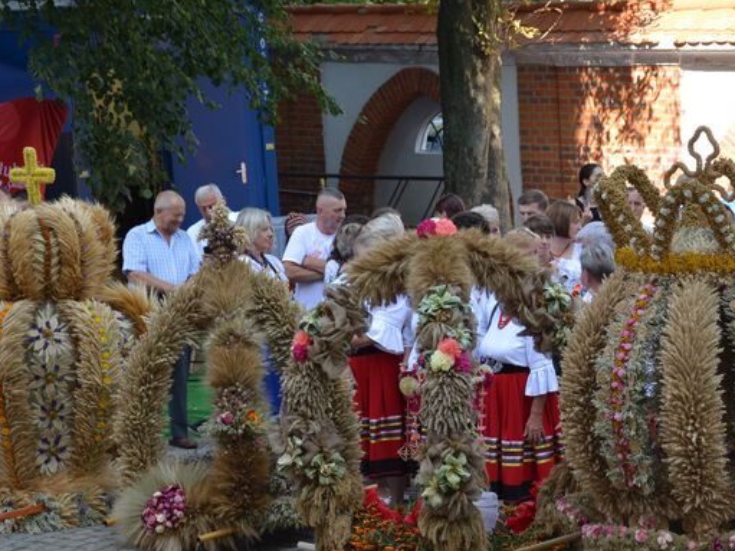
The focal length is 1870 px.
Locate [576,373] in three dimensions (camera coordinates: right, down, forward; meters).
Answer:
(0.89, 0.42, 7.93)

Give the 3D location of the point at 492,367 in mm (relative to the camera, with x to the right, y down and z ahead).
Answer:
(630, 463, 9384)

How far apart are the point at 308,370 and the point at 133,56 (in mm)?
8639

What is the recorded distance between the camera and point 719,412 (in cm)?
757

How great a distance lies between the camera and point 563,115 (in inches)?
863

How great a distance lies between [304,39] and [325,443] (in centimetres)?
1455

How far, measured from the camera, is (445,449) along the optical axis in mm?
8668

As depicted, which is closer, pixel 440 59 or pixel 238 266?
pixel 238 266

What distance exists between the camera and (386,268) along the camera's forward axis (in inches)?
356

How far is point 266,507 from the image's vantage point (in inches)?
391

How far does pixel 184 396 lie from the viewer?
43.3 ft

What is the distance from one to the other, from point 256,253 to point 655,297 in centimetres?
453

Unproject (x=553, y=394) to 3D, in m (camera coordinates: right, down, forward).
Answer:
(0.93, 0.60, 9.29)

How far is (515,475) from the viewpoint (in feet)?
31.0

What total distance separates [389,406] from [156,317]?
140cm

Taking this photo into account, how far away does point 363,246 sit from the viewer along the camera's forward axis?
952cm

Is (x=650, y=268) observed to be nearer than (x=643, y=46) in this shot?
Yes

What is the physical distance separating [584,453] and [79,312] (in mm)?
3889

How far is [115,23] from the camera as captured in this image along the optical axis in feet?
56.4

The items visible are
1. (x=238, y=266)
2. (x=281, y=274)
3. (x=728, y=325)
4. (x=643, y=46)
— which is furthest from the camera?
(x=643, y=46)

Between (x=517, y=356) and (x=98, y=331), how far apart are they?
272cm

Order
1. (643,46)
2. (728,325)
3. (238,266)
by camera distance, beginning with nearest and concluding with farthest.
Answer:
(728,325) → (238,266) → (643,46)

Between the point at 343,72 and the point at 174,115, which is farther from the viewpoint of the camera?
the point at 343,72
